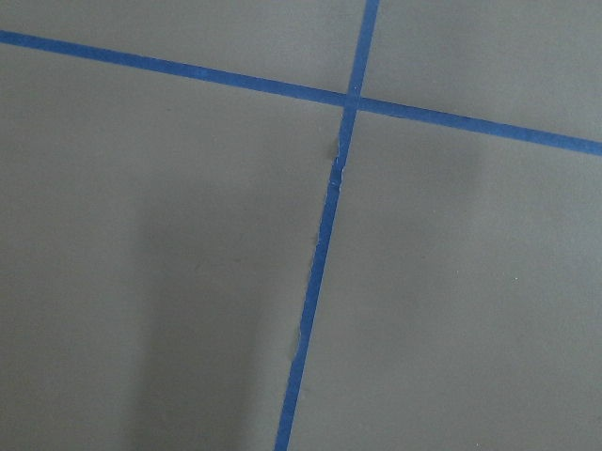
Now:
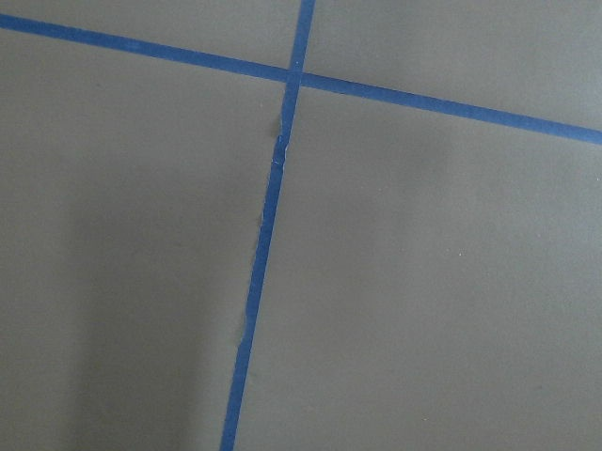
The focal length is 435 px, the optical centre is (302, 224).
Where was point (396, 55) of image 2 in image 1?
[453, 80]
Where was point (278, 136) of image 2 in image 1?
[336, 158]
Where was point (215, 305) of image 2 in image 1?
[271, 320]
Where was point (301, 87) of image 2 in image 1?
[358, 111]
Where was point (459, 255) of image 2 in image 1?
[515, 278]
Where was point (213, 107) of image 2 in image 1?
[274, 130]
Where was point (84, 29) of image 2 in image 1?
[157, 58]
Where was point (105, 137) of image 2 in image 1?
[174, 158]
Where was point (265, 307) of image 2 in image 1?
[319, 324]
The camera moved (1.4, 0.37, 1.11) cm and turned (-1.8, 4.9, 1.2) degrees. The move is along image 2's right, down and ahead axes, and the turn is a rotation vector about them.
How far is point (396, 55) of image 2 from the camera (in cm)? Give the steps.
In image 1: (453, 80)
Lens distortion: small
Without the rotation = (453, 80) rotated by (1.8, -4.9, -1.2) degrees = (411, 66)
Shift in x = 411 - 396 = 15 px
Pixels from centre = 411 - 302 = 109 px
Depth = (focal length × move right - pixels from centre × move ahead) / shift = (435 × 1.4 - 109 × 1.11) / 15 = (609 - 120.99) / 15 = 488.01 / 15 = 32.5 cm
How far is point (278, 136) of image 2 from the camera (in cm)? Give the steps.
In image 1: (336, 158)
Lens distortion: small
Without the rotation = (336, 158) rotated by (1.8, -4.9, -1.2) degrees = (297, 144)
Shift in x = 297 - 278 = 19 px
Pixels from centre = 297 - 302 = -5 px
Depth = (focal length × move right - pixels from centre × move ahead) / shift = (435 × 1.4 - (-5) × 1.11) / 19 = (609 - (-5.55)) / 19 = 614.55 / 19 = 32.3 cm
